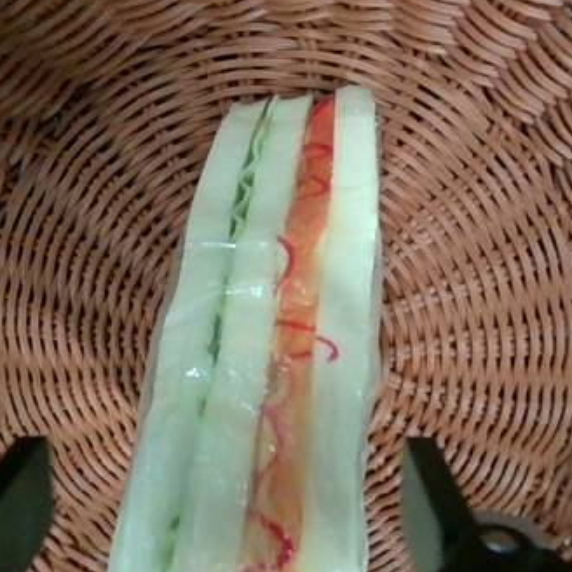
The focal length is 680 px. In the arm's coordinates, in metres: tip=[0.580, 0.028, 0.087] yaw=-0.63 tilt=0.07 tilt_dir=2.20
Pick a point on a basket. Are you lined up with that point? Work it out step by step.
Basket: at (557, 159)
Going straight down, the gripper lands at: (231, 454)
Gap right in the image ≈ 0.098 m
Gap up in the image ≈ 0.068 m
Image right, in the arm's axes = (cos(yaw), sin(yaw)) = (cos(-0.63), sin(-0.63)) = (0.808, -0.589)
Image up, in the arm's axes = (-sin(yaw), cos(yaw)) = (0.589, 0.808)
Move = gap right * image right + gap up * image up = 0.098 * (0.808, -0.589) + 0.068 * (0.589, 0.808) = (0.119, -0.003) m
Target = tip + move = (0.580, 0.028) + (0.119, -0.003) = (0.699, 0.025) m
Distance to move = sqrt(0.119^2 + (-0.003)^2) = 0.119 m
Lined up (within 0.02 m)? 0.119 >= 0.02, so no
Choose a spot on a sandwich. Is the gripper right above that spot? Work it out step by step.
Sandwich: at (269, 368)
Going straight down, the gripper lands at: (231, 454)
Gap right in the image ≈ 0.011 m
Gap up in the image ≈ 0.025 m
Image right, in the arm's axes = (cos(yaw), sin(yaw)) = (cos(-0.63), sin(-0.63)) = (0.808, -0.589)
Image up, in the arm's axes = (-sin(yaw), cos(yaw)) = (0.589, 0.808)
Move = gap right * image right + gap up * image up = 0.011 * (0.808, -0.589) + 0.025 * (0.589, 0.808) = (0.024, 0.014) m
Target = tip + move = (0.580, 0.028) + (0.024, 0.014) = (0.604, 0.042) m
Distance to move = sqrt(0.024^2 + 0.014^2) = 0.028 m
Lined up (within 0.02 m)? 0.028 >= 0.02, so no
